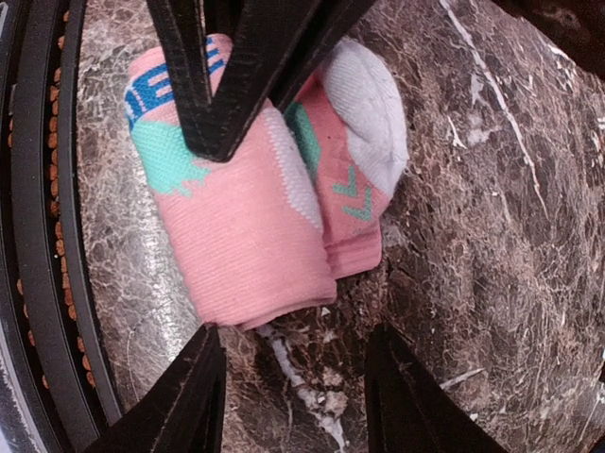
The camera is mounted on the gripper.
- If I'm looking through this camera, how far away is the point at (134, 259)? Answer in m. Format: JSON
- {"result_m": 0.122}
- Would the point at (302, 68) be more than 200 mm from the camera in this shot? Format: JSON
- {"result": false}
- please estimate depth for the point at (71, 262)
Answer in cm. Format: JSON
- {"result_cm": 11.8}
